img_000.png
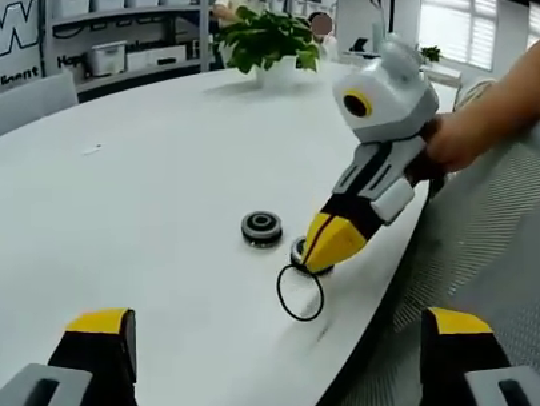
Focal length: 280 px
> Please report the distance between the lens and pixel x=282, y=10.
approx. 3.02 m
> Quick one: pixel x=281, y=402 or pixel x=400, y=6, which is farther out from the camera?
pixel x=400, y=6
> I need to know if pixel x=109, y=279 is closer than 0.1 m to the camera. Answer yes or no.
no
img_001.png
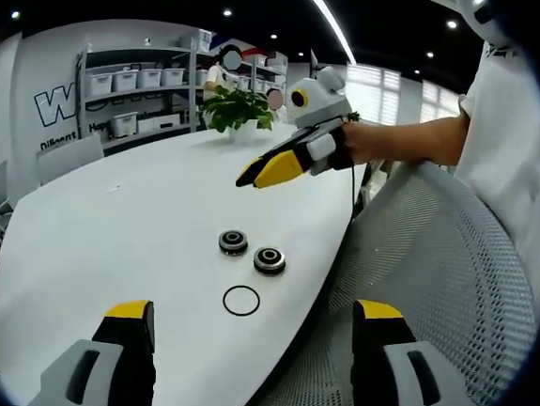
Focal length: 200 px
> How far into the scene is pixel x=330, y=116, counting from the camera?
approx. 0.22 m
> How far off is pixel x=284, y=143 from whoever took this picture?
approx. 0.26 m
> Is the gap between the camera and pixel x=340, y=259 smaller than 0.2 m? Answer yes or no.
no
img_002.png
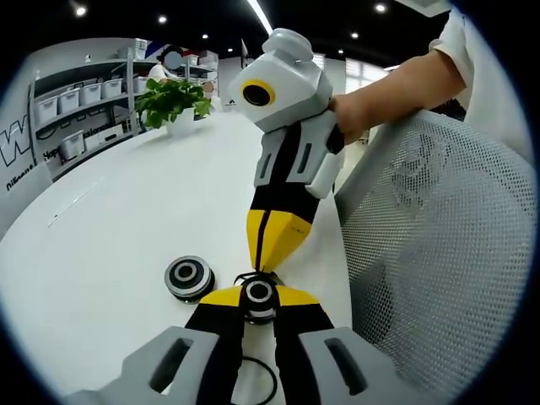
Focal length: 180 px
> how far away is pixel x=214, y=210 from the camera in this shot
approx. 0.24 m
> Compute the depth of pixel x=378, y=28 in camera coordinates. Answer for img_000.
approx. 1.71 m
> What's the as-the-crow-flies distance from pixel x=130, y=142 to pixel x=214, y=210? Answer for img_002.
approx. 0.95 m
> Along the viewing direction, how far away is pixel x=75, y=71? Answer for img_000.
approx. 1.92 m
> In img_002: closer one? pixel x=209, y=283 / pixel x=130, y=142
pixel x=209, y=283
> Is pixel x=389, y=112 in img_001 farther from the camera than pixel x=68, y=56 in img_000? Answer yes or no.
yes
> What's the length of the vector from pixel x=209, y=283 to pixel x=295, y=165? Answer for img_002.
approx. 0.11 m
